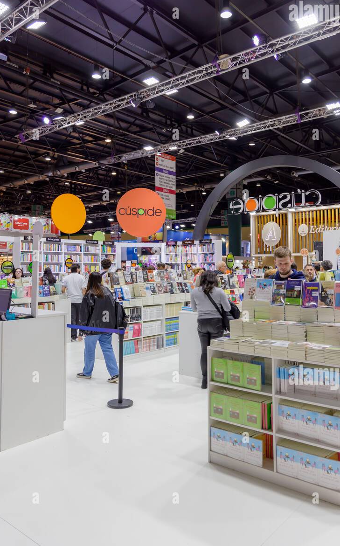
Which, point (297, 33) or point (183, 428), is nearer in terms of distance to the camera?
point (183, 428)

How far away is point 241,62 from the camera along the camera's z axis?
23.4 ft

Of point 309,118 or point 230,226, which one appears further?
point 230,226

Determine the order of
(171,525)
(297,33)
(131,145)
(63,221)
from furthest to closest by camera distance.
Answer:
(131,145), (63,221), (297,33), (171,525)

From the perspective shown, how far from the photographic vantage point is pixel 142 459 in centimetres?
338

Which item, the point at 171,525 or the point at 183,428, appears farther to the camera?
the point at 183,428

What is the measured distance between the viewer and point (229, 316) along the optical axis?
5.45 m

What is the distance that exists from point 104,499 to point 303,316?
212cm

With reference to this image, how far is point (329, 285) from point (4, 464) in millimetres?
3152

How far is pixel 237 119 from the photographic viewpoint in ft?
35.8

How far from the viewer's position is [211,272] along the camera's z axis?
17.5 ft

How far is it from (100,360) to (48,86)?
6985 mm

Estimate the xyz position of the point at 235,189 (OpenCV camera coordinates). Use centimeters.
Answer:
(245, -315, 1458)

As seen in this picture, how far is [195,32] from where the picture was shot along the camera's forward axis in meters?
7.29

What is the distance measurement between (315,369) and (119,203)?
18.3 ft

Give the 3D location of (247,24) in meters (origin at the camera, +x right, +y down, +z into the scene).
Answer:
(1.41, -4.48, 7.06)

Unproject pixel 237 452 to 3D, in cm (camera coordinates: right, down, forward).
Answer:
(55, 147, 316)

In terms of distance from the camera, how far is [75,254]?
13620 millimetres

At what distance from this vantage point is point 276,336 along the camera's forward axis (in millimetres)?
3258

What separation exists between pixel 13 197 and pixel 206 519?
2214cm

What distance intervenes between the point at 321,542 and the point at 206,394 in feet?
9.65

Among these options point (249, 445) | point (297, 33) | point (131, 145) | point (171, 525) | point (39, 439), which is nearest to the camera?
point (171, 525)

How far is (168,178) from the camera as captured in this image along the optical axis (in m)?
10.5
